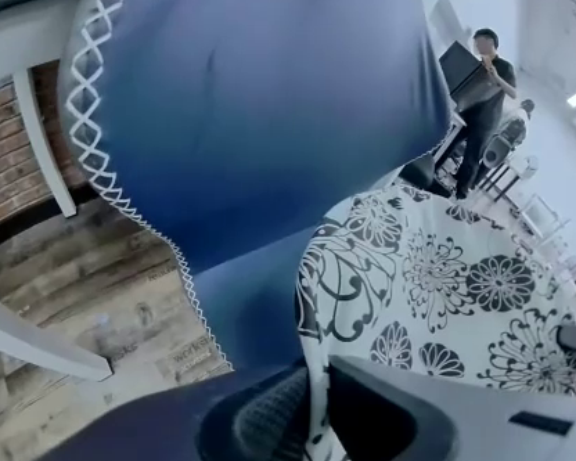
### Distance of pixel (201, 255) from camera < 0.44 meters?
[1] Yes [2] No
1

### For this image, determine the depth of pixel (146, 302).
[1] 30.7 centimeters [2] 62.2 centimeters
2

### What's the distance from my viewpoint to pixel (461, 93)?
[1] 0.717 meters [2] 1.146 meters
2

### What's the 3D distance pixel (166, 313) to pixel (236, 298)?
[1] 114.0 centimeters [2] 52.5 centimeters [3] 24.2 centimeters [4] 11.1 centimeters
2

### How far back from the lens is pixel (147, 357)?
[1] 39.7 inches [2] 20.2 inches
2

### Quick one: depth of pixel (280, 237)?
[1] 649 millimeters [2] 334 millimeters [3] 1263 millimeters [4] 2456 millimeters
2

